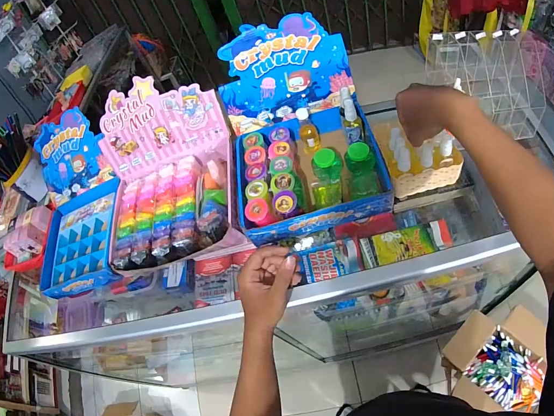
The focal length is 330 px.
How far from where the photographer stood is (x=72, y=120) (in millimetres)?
655

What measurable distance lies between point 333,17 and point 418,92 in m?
2.145

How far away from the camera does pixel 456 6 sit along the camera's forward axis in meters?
1.564

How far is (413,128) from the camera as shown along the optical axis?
1.425 ft

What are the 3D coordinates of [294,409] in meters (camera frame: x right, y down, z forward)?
(0.050, 0.870, 1.266)

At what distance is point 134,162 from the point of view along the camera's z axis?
673 mm

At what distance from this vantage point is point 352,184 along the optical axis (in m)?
0.562

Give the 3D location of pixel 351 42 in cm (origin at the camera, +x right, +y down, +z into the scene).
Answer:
(53.6, -132.3, 237.5)

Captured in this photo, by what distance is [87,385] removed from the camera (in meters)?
1.665

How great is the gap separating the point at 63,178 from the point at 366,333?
137.0 cm

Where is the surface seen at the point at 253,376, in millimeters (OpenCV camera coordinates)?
(-40, 238, 436)

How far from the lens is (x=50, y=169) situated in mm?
706

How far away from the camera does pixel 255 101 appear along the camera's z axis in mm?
608

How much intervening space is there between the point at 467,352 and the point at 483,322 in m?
0.098

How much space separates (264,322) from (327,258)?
0.309m

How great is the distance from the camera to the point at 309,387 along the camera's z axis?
1.308 meters
